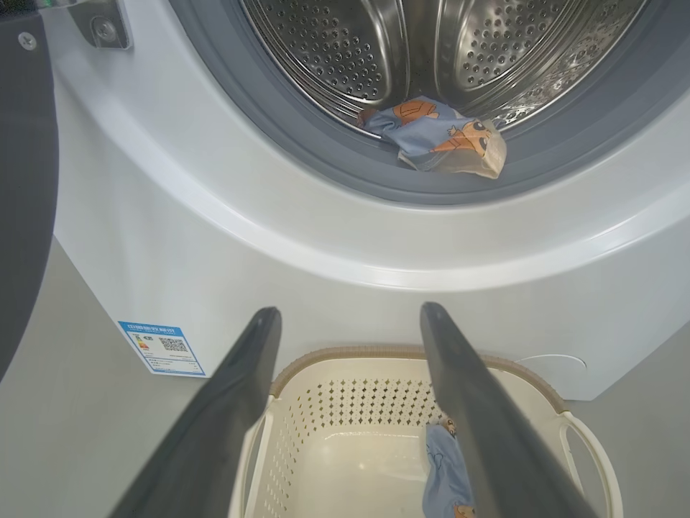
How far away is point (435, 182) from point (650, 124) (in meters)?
0.136

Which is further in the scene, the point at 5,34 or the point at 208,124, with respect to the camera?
the point at 208,124

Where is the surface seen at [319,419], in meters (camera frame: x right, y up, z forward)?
(-0.028, -0.178, 0.401)

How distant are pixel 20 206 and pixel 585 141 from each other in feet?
1.038

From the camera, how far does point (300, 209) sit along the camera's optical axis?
269 mm

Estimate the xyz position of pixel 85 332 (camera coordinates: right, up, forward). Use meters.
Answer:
(-0.359, -0.102, 0.505)

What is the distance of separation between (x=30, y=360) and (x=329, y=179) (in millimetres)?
497

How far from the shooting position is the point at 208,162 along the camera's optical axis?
240 mm

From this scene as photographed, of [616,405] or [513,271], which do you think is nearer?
[513,271]

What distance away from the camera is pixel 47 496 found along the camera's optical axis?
1.213 ft

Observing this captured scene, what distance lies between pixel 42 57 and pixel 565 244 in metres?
0.345

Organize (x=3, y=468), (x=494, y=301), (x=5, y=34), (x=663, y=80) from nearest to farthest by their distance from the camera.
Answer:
(x=5, y=34), (x=663, y=80), (x=494, y=301), (x=3, y=468)

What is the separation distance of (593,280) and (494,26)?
35.3 cm

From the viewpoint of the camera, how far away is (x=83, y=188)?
250 millimetres

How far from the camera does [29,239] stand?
185 mm

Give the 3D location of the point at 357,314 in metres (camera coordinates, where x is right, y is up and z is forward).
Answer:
(0.012, -0.052, 0.335)

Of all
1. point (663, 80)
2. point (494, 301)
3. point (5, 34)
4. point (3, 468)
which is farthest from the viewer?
point (3, 468)

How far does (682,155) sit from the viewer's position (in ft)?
0.708

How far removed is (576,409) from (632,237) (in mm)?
298

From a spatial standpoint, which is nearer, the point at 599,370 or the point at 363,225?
the point at 363,225

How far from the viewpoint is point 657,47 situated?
0.605 feet

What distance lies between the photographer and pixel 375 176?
0.249 meters

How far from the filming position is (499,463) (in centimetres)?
6.1
